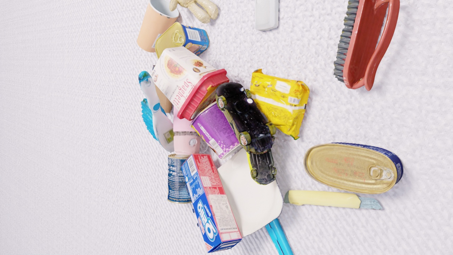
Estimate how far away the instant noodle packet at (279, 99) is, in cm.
62.1
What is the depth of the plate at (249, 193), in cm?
67.3
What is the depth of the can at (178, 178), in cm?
79.1
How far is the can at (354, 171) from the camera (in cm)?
53.2
